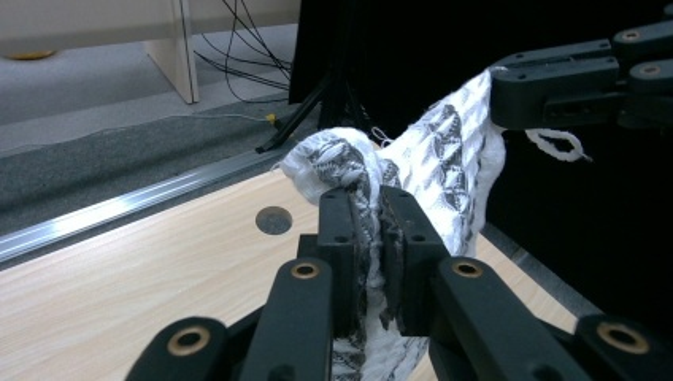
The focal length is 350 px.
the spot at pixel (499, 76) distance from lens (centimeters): 13
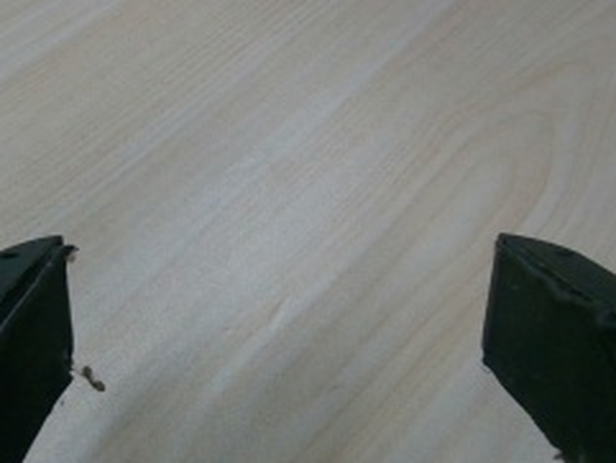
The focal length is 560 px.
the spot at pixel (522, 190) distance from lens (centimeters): 16
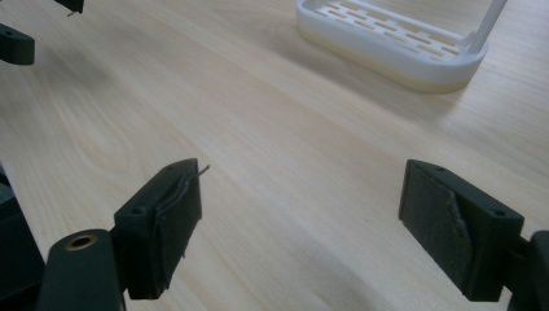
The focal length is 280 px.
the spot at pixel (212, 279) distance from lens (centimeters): 15
